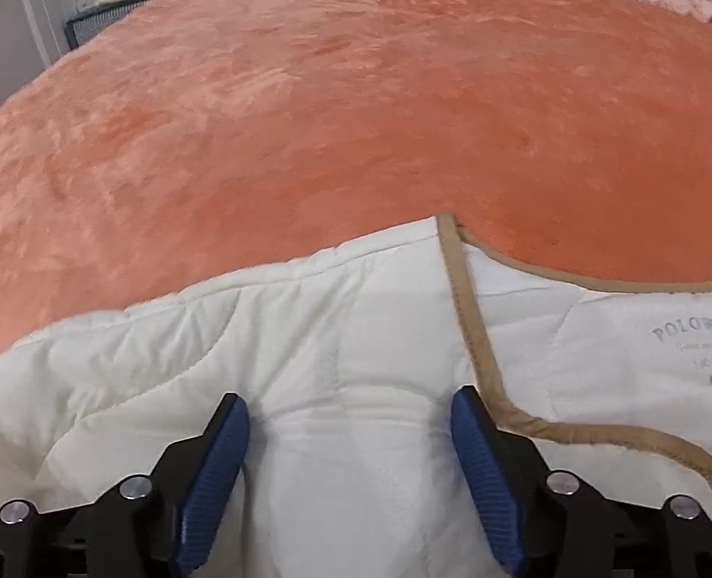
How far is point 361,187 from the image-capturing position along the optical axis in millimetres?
187

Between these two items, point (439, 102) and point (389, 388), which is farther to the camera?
point (439, 102)

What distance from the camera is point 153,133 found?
24.4cm

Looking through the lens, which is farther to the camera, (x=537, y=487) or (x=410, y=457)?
(x=410, y=457)

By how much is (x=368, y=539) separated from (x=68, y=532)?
6.7 cm

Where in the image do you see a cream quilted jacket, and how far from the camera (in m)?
(362,380), 0.120 m

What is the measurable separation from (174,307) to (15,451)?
69mm

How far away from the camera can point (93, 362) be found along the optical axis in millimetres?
115

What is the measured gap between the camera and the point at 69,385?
0.109m

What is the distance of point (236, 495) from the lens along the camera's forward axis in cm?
10.0

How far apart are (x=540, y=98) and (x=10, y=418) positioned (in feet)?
1.019

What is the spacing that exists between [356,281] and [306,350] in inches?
1.08

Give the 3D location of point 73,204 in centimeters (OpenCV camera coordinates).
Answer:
(-15.1, -4.5, 19.9)

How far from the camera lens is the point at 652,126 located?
0.740 feet

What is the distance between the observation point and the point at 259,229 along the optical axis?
0.568 feet

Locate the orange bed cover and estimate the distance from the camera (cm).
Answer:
(348,108), 24.2 cm

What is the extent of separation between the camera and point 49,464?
0.309 feet

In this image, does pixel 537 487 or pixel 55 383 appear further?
pixel 55 383

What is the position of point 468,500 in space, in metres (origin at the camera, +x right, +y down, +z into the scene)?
(0.028, 0.051, 0.097)
